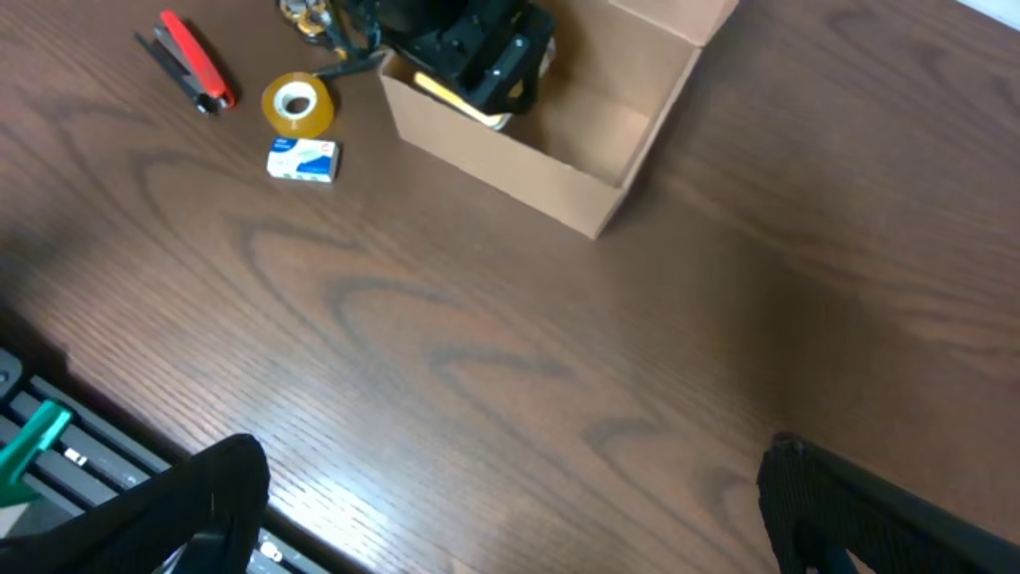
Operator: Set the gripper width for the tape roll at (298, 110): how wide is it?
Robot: 53 millimeters
